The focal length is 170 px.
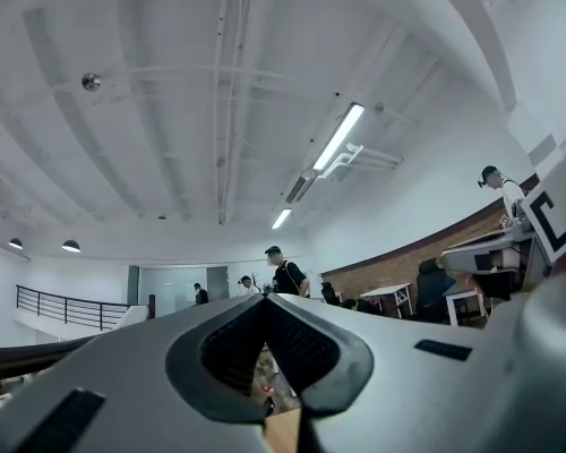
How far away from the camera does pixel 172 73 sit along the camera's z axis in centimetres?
127.9

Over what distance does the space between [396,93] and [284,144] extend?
1892 millimetres

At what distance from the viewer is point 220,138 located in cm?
232.2

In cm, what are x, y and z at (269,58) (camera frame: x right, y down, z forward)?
(-9.9, -186.1, 137.8)

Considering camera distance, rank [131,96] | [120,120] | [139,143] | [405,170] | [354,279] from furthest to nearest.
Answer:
1. [354,279]
2. [405,170]
3. [139,143]
4. [120,120]
5. [131,96]

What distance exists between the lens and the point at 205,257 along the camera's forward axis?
4.693 m

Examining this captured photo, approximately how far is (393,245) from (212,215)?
470.0cm

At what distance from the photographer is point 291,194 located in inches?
124.34

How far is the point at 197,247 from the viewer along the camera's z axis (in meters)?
4.680

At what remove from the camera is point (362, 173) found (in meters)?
3.360

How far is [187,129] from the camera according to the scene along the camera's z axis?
209.5 centimetres

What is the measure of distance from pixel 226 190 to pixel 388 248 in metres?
3.465

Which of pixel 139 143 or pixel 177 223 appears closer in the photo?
pixel 139 143

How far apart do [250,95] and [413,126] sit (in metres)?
2.624

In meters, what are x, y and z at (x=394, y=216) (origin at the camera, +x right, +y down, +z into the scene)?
(2.036, -0.142, 2.864)

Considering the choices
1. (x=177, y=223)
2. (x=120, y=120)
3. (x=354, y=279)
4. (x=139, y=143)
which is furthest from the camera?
(x=177, y=223)

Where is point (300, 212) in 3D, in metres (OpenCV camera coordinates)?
(0.498, -0.395, 4.805)

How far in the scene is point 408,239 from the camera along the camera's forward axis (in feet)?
8.744

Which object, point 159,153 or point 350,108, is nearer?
point 350,108

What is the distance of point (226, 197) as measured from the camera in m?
3.685

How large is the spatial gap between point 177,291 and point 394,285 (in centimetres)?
607.8

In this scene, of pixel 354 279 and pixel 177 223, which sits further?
pixel 177 223

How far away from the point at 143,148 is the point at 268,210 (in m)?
3.437
